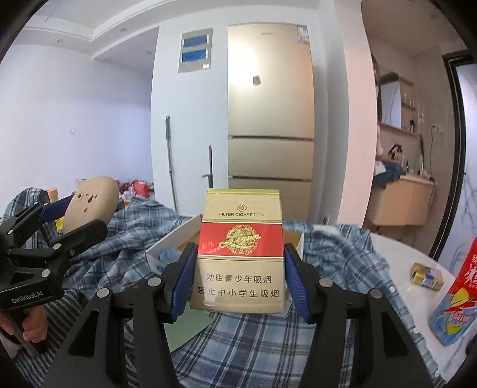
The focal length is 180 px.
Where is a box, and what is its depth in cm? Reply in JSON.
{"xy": [239, 275], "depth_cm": 10.1}
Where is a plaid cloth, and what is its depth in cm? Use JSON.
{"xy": [244, 350], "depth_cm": 15.6}
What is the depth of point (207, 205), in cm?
12.9
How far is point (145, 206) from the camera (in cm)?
47.0
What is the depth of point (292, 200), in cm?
108.9
